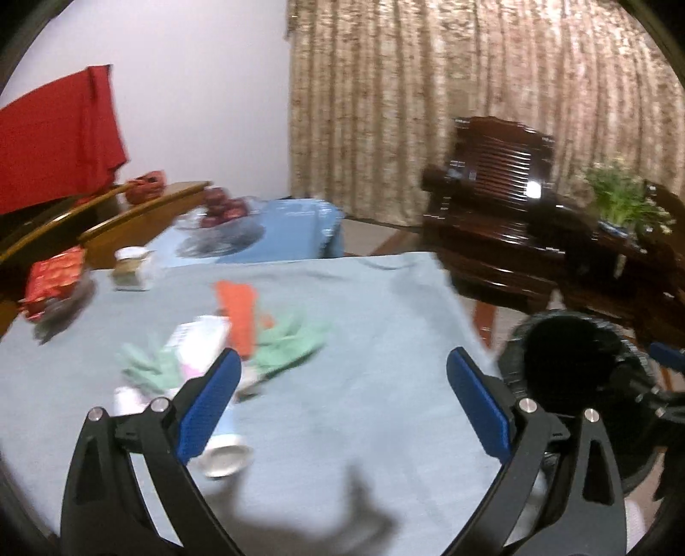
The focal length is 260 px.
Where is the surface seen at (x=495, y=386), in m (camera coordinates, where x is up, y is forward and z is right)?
(-0.038, 0.078, 0.054)

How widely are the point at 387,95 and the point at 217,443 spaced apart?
2.316 meters

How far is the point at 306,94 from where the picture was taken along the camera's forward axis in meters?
2.017

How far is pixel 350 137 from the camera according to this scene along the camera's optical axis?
6.708 ft

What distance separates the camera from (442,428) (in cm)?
23.2

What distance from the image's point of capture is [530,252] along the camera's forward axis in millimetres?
1037

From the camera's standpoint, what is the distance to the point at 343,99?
1891 millimetres

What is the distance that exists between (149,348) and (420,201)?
2118 mm

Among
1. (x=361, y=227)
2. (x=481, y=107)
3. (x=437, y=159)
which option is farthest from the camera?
(x=361, y=227)

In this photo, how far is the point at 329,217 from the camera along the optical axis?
1.009m

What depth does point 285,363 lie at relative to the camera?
0.976 feet

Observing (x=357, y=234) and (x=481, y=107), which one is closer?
(x=481, y=107)

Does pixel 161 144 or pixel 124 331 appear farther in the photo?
pixel 161 144

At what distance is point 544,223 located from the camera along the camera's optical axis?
1081 mm

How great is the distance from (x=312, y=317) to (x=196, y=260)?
0.387m

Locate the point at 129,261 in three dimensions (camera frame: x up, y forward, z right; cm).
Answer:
(4.5, 44.6, -49.1)

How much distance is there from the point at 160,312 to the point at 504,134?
78.41 inches
